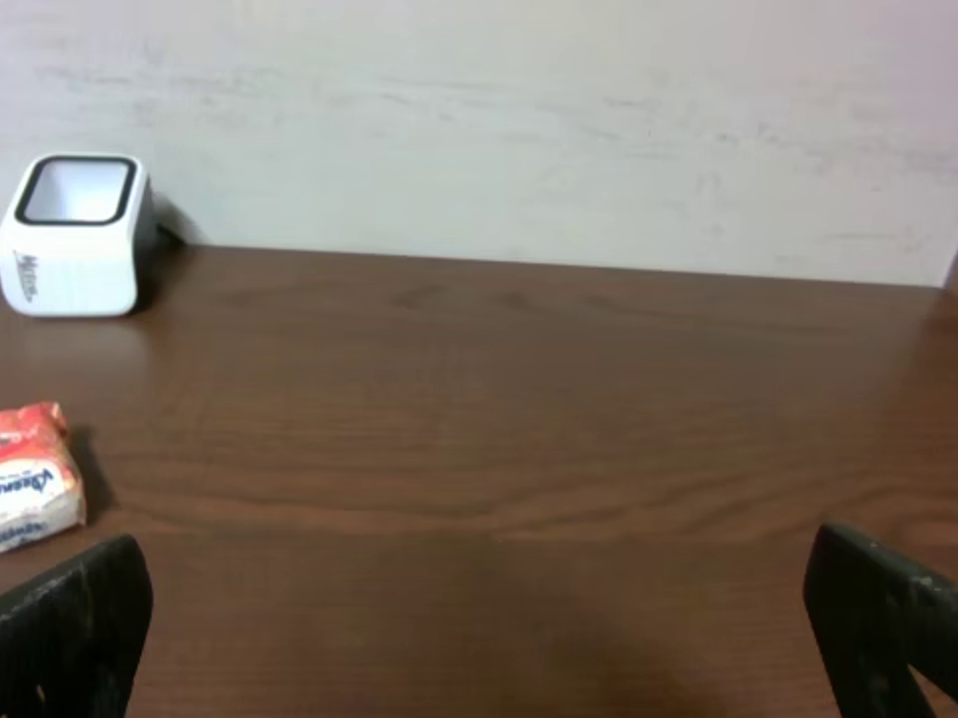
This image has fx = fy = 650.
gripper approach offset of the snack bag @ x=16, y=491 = 157 millimetres.
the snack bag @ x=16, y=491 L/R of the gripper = Left.
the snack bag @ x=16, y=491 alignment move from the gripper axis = Left: 197 millimetres; down: 99 millimetres.
